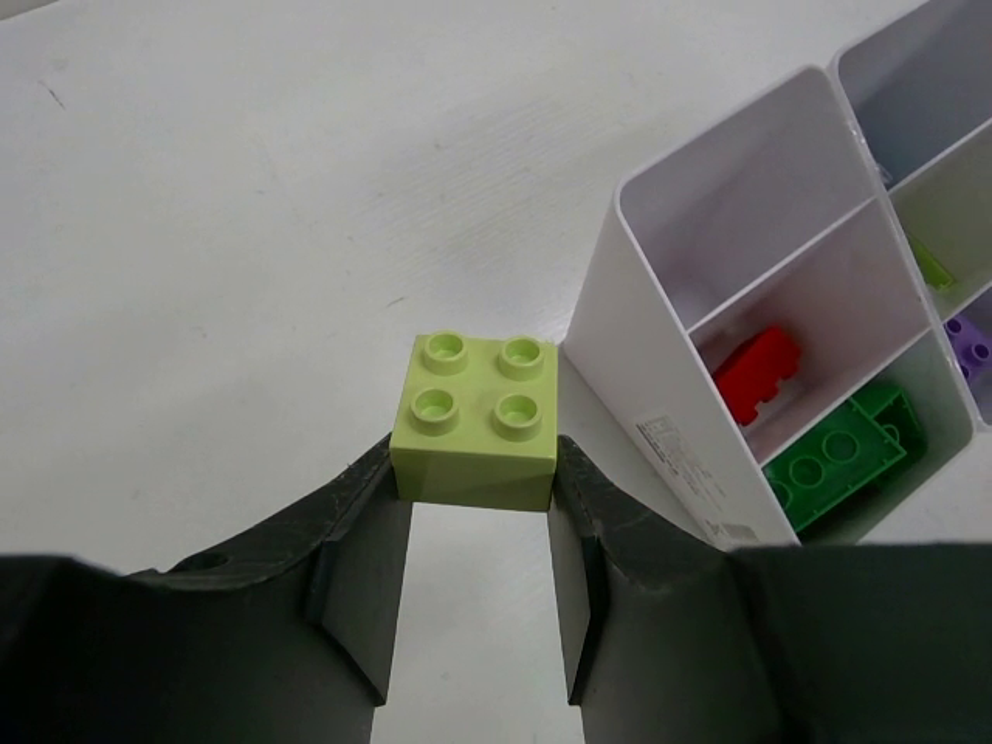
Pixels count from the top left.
Would a ruler show the yellow-green brick at pixel 473,442 as wider than 50 millimetres? True or false?
Answer:
false
What's the z-distance of the yellow-green brick at pixel 473,442 from the camera, in mm?
Answer:
Roughly 116 millimetres from the viewpoint.
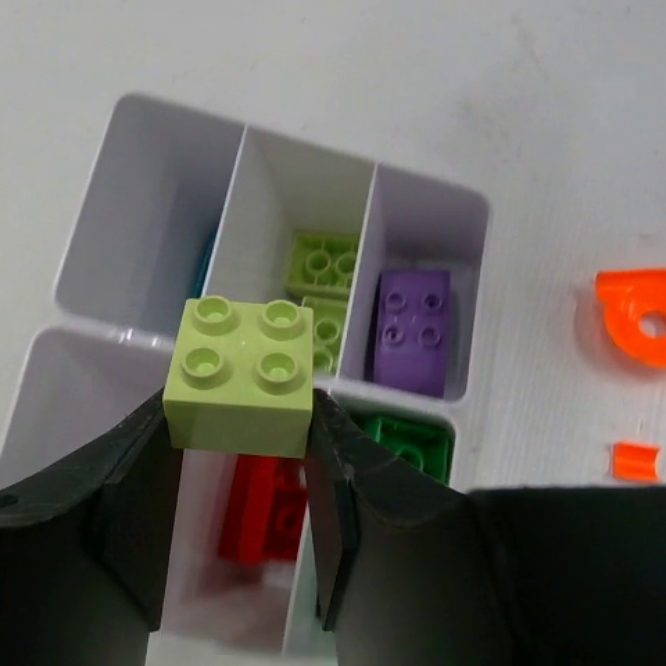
What's the z-distance of the yellow-green brick at pixel 237,396 from the camera, in mm?
Answer:
Roughly 115 millimetres from the viewpoint.
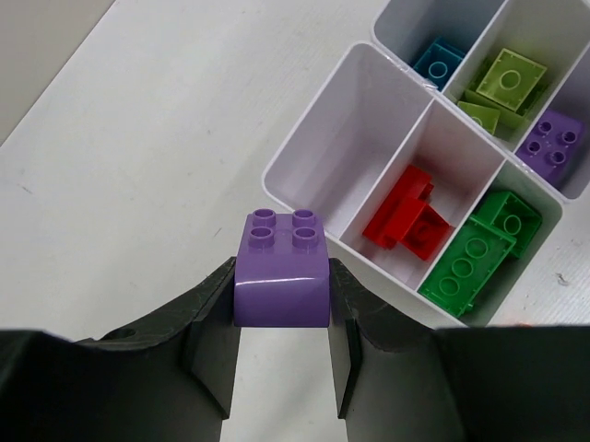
What's the z-distance of the purple lego at pixel 281,290 from the camera, in mm?
Answer:
Roughly 118 millimetres from the viewpoint.
